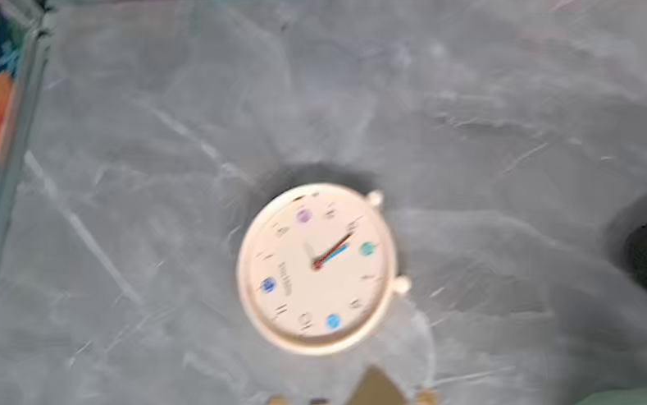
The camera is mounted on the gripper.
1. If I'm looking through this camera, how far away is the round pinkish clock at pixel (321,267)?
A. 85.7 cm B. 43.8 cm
B. 43.8 cm
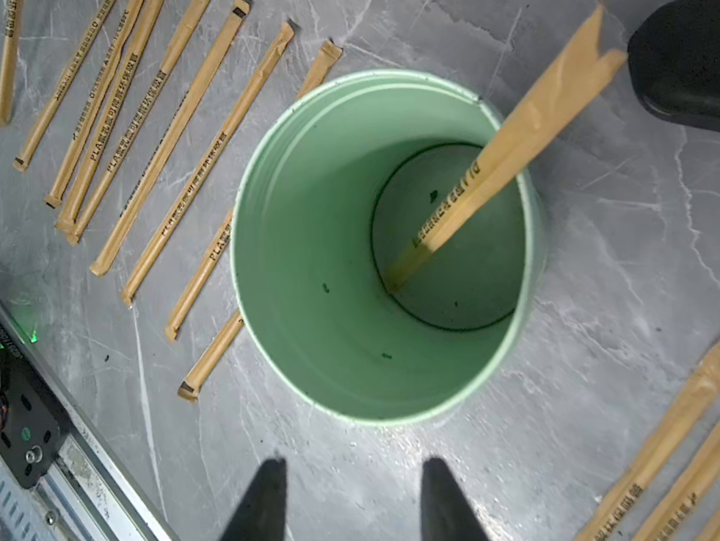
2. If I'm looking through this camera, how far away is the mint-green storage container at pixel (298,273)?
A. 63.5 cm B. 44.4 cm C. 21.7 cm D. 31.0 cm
C. 21.7 cm
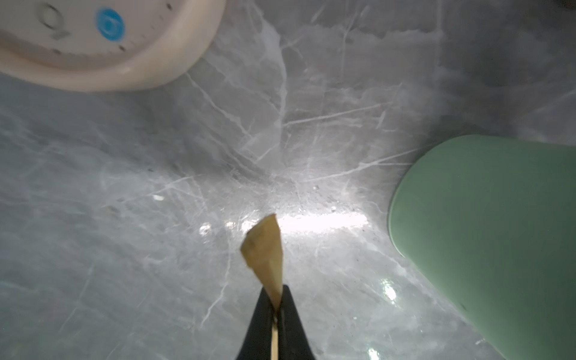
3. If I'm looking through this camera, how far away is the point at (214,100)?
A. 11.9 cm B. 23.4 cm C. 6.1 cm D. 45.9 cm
A. 11.9 cm
